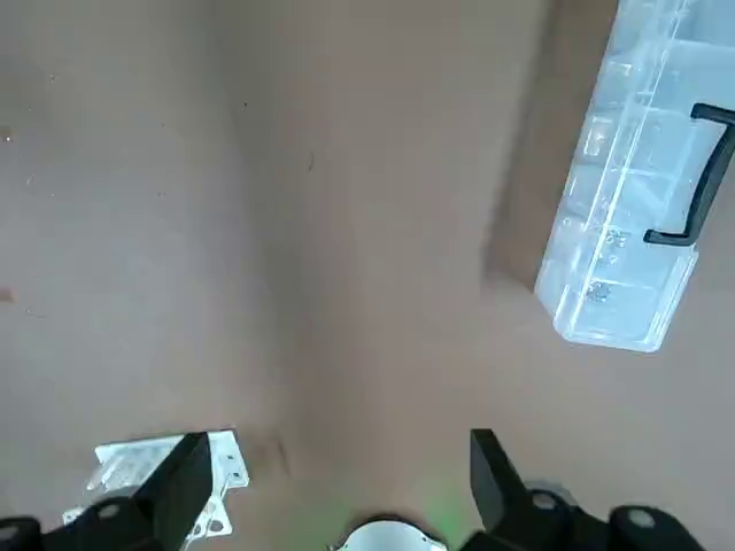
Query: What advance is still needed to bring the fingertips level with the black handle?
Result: Estimated 0.271 metres.
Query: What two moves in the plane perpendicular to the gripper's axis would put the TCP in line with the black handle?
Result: Move 0.330 metres to the right and 0.116 metres up to align with the black handle.
